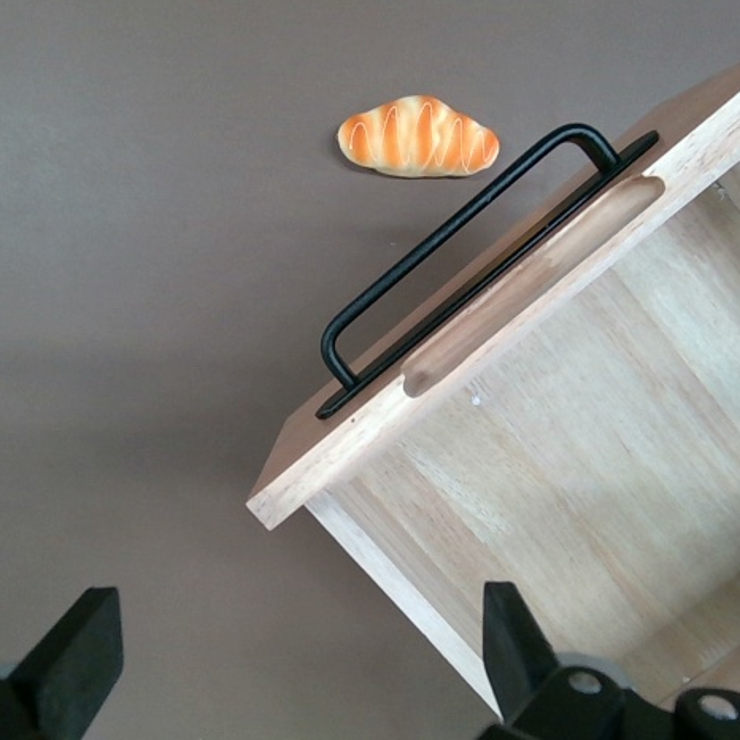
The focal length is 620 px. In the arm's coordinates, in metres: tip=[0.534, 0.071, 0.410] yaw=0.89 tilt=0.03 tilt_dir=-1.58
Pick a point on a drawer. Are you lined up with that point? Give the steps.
Drawer: pixel (594, 393)
Going straight down, the gripper lands at: (317, 460)
Gap right in the picture ~ 0.157 m
Gap up in the picture ~ -0.002 m
Picture right, in the arm's axes = (cos(yaw), sin(yaw)) = (cos(0.89), sin(0.89)) = (0.629, 0.777)
Picture up, in the arm's axes = (-sin(yaw), cos(yaw)) = (-0.777, 0.629)
Move = gap right * picture right + gap up * picture up = 0.157 * (0.629, 0.777) + (-0.002) * (-0.777, 0.629) = (0.100, 0.121) m
Goal = tip + move = (0.534, 0.071) + (0.100, 0.121) = (0.634, 0.192) m
Length of the move = sqrt(0.100**2 + 0.121**2) = 0.157 m
Lined up (within 0.02 m)? 0.157 >= 0.02, so no
